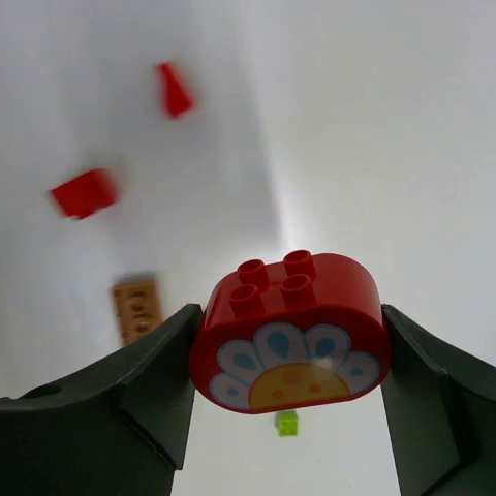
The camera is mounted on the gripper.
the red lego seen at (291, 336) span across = 5.5 centimetres
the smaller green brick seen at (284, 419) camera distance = 33.1 centimetres
